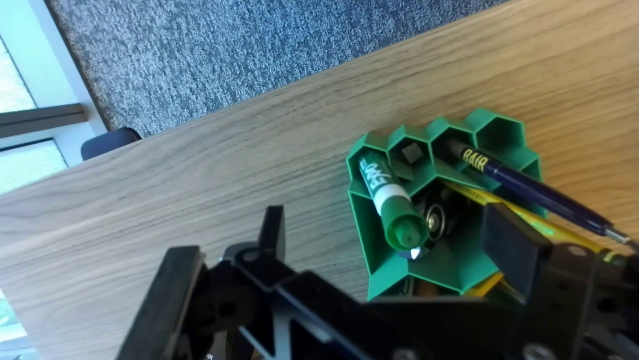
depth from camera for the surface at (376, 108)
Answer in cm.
26.1 centimeters
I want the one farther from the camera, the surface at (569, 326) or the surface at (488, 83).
the surface at (488, 83)
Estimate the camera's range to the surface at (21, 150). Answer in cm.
114.8 centimeters
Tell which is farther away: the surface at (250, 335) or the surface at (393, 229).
the surface at (393, 229)
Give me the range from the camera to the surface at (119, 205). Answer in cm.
33.6 centimeters
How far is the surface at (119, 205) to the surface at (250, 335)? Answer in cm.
27.7 centimeters
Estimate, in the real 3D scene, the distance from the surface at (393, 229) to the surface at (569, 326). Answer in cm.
8.0 centimeters
